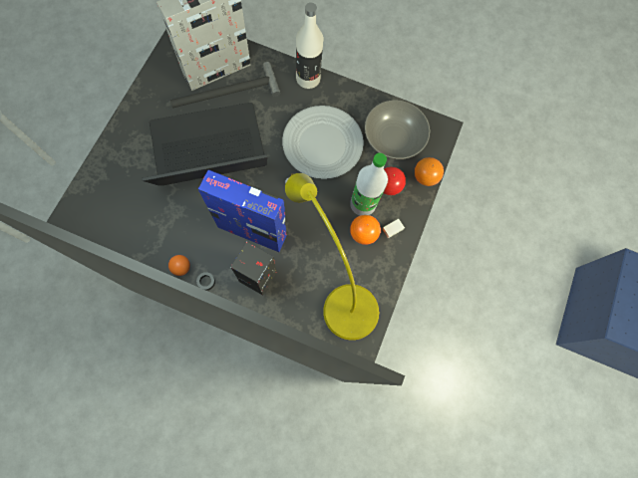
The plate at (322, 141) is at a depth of 1.45 m.
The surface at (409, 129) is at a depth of 1.47 m.
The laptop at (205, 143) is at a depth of 1.42 m.
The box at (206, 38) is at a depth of 1.32 m.
